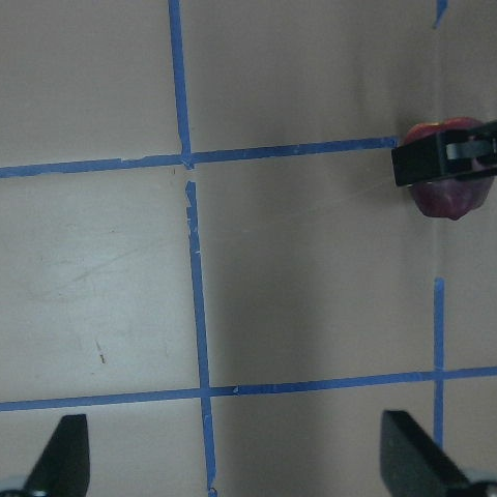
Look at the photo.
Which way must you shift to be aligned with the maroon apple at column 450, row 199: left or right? right
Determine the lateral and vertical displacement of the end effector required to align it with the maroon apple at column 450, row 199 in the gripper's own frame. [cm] right: 20.1 centimeters, up: 7.2 centimeters
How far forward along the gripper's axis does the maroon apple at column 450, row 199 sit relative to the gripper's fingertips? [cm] 25.4 centimeters
